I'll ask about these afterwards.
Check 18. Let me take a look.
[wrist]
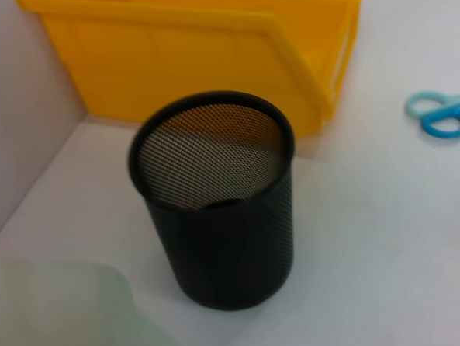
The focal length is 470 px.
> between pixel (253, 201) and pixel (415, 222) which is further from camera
Pixel (415, 222) is farther.
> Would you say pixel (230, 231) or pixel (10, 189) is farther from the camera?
Pixel (10, 189), by depth.
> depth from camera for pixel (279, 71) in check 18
About 305mm.
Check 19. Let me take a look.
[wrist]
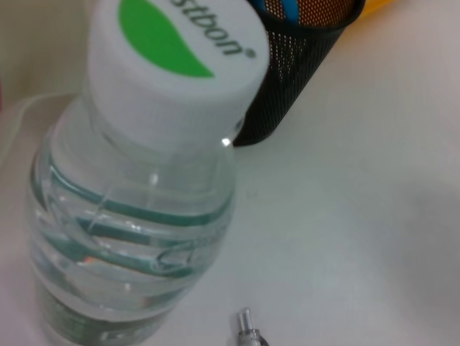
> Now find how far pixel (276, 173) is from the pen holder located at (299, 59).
About 80mm.
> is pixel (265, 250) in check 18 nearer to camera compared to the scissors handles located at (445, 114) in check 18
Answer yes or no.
yes
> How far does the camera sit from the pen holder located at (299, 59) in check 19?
About 239mm.
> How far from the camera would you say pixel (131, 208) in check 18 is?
Maybe 345mm.
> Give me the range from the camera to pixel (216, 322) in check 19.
I'd estimate 239mm.
